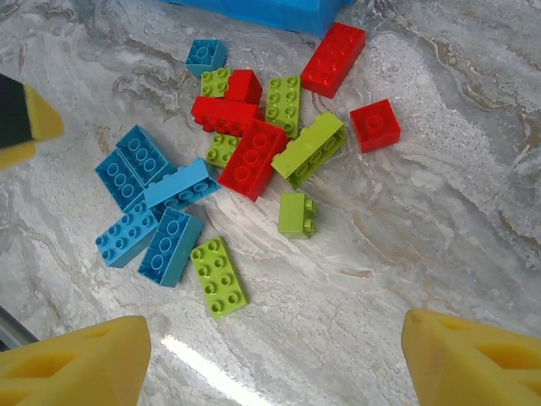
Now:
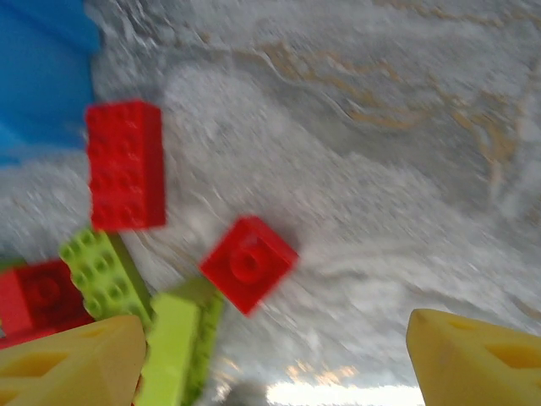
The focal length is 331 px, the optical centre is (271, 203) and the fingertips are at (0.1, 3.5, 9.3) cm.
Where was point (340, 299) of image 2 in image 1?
[405, 174]
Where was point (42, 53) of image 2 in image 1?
out of view
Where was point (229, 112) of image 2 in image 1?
[400, 63]
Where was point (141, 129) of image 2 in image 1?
[355, 44]
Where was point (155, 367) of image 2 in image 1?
[300, 142]
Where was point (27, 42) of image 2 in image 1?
out of view
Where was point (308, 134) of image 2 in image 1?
[436, 90]
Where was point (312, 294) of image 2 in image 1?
[391, 165]
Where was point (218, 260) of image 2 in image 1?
[362, 113]
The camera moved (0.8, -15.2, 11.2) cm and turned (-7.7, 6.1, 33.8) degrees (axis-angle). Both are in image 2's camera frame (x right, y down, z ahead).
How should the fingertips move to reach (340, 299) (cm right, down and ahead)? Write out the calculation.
In image 1: (405, 174)
Lens distortion: small
Corrected for the turn = (405, 174) rotated by (7.7, -6.1, -33.8) degrees = (320, 72)
Disparity in y = 72 - 299 = -227 px
Pixels from centre = 72 - 203 = -131 px
Depth = (focal length · move down - pixels from centre · move ahead) / disparity = (331 · (-15.2) - (-131) · 11.2) / (-227) = (-5031.2 - (-1467.2)) / (-227) = -3564 / (-227) = 15.7 cm
Right of the camera = (x - centre x) · depth / focal length = (340 - 271) · 15.7 / 331 = 3.3 cm
Down from the camera = (y - centre y) · depth / focal length = (299 - 203) · 15.7 / 331 = 4.6 cm
Offset = (right, down, depth) - fingertips = (3.3, 4.6, 15.7) - (0.1, 3.5, 9.3) = (3.2, 1.1, 6.4) cm
Between the fingers? no
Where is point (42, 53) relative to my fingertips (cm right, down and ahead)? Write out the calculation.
In image 1: out of view, so can't triangulate
Depth ≈ 14.9 cm
Right of the camera = (x - centre x) · depth / focal length = (42 - 271) · 14.9 / 331 = -10.3 cm
Down from the camera = (y - centre y) · depth / focal length = (53 - 203) · 14.9 / 331 = -6.8 cm
Offset = (right, down, depth) - fingertips = (-10.3, -6.8, 14.9) - (0.1, 3.5, 9.3) = (-10.4, -10.3, 5.6) cm
Between the fingers? no
